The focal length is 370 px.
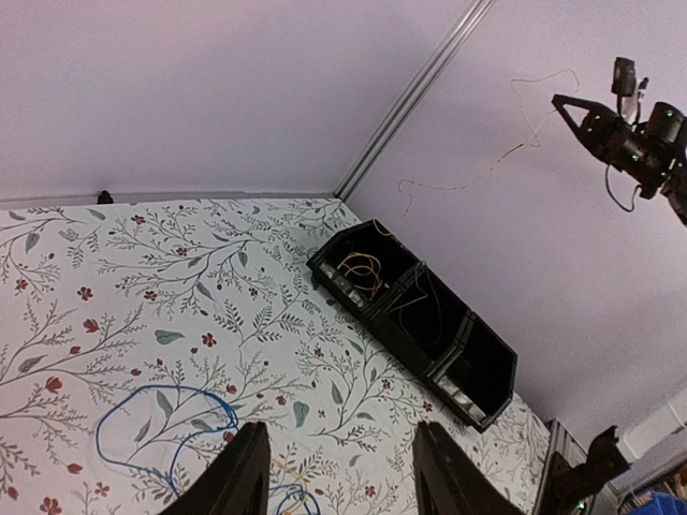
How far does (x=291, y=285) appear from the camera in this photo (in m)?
0.52

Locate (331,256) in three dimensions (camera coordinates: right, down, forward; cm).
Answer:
(-1.4, 0.6, 54.7)

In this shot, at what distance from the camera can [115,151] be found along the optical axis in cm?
40.5

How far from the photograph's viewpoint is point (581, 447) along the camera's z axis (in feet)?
2.04

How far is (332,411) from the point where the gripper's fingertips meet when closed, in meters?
0.32

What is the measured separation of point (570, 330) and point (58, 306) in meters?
0.83

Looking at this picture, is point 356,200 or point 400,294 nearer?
point 400,294

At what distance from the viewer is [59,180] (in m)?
0.37

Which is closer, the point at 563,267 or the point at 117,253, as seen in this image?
the point at 117,253

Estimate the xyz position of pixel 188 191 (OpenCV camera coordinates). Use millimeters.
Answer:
(-247, -100, 554)

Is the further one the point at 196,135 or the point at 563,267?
the point at 563,267

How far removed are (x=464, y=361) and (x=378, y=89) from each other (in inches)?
21.45

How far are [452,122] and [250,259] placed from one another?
0.52 m

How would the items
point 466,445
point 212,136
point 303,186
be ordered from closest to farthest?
1. point 466,445
2. point 212,136
3. point 303,186

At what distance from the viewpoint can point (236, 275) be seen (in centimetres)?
46.7

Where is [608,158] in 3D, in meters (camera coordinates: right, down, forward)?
(0.346, -0.123, 0.377)

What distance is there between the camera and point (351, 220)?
2.598 feet

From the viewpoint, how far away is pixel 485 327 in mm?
590

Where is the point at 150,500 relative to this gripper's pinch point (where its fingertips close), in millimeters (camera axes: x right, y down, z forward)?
(-149, 141, 121)

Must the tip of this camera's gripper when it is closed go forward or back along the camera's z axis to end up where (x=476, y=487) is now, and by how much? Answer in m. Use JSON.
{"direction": "back", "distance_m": 0.034}

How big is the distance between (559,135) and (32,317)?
0.85 meters

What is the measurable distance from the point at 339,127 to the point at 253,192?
21.4 cm

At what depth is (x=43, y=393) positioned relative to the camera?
21.8cm

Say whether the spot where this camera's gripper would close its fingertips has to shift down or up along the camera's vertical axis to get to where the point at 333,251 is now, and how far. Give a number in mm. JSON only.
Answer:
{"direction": "up", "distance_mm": 54}

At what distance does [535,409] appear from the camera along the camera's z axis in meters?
0.69

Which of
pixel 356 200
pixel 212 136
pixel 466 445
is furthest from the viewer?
pixel 356 200

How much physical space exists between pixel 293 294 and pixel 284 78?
32.4cm
